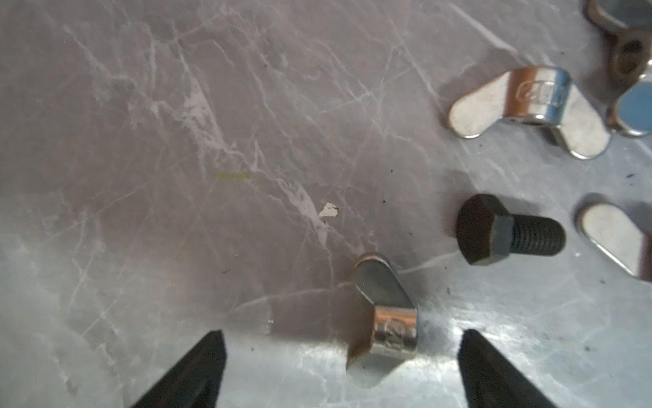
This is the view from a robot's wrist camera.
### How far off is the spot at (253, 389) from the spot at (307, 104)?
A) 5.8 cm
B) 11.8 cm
B

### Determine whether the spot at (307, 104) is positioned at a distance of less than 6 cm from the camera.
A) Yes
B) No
B

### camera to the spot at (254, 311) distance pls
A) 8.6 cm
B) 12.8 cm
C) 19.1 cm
B

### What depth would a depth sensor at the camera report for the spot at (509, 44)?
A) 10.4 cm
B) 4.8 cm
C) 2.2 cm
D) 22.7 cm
A

